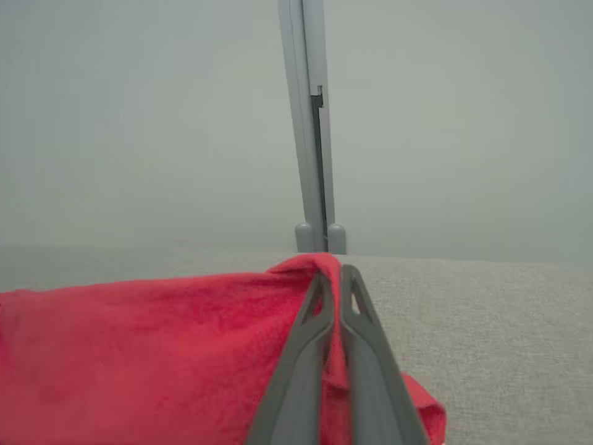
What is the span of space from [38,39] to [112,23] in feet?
0.578

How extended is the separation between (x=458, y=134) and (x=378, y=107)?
145mm

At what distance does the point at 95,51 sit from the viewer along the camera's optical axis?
615mm

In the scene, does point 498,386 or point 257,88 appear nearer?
point 498,386

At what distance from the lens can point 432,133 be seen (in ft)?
1.694

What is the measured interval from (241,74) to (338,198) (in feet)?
0.925

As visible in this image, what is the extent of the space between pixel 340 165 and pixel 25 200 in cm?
84.2

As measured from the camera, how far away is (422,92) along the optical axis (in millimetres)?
493

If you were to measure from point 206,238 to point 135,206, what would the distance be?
0.597ft

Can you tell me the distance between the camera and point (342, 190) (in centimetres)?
61.7

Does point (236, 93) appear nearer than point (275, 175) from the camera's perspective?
Yes

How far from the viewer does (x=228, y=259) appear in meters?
0.358

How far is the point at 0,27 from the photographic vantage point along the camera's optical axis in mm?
640

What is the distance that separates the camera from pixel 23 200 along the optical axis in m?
0.866

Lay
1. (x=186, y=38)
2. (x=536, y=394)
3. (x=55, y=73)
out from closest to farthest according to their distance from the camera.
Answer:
(x=536, y=394) < (x=186, y=38) < (x=55, y=73)

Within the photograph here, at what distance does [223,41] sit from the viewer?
54.6cm

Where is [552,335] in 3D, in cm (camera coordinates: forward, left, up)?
(19.9, -19.1, -8.4)

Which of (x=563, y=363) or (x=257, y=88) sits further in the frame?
(x=257, y=88)

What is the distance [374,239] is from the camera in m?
0.649

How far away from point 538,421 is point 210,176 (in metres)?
0.657

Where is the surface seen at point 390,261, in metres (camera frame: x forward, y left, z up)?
(0.324, -0.103, -0.042)

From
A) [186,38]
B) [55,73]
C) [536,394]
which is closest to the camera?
[536,394]

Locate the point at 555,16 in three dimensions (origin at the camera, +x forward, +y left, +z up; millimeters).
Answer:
(397, -362, 292)
